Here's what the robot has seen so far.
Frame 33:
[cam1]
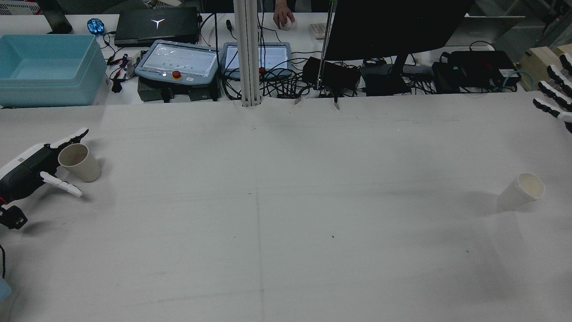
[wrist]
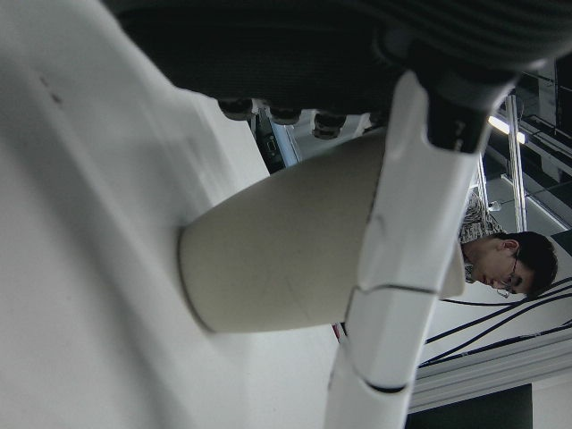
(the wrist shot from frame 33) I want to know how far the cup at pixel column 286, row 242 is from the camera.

6.0 inches

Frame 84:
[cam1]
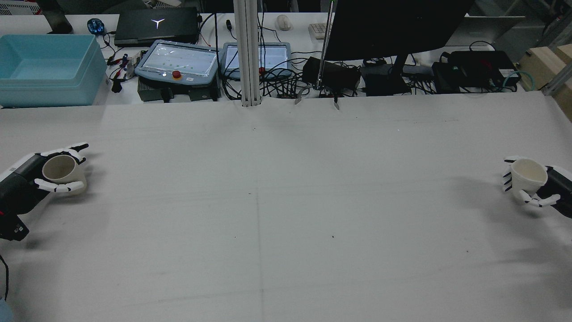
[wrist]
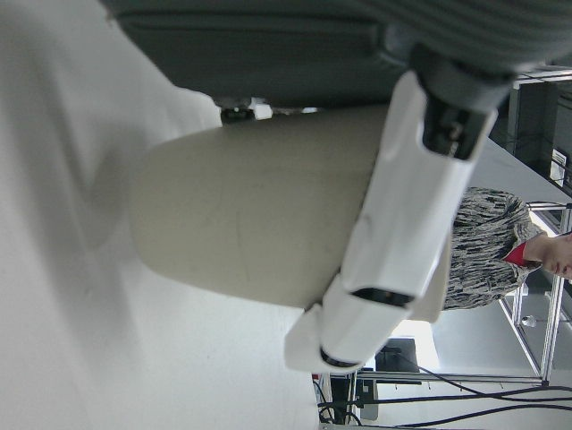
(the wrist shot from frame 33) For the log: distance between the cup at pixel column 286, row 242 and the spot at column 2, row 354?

3.6 inches

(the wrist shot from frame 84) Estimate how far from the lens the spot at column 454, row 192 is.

3.0 inches

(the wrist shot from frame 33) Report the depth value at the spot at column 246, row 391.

7.9 inches

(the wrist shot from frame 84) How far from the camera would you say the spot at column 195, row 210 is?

4.9 inches

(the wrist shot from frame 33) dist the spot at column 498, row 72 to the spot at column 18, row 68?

4.8 inches

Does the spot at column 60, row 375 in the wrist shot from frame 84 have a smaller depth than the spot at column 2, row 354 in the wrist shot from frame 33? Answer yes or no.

no

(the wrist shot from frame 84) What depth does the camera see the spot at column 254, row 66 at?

3.3 inches

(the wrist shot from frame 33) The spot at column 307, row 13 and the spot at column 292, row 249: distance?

3.7 inches

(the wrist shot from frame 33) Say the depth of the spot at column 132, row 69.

7.5 inches

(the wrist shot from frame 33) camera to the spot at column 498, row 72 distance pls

2.5 inches

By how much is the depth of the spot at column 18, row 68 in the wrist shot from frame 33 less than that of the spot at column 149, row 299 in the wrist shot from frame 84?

3.0 inches

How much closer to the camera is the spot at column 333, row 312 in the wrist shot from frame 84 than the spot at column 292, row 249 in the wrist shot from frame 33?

2.2 inches

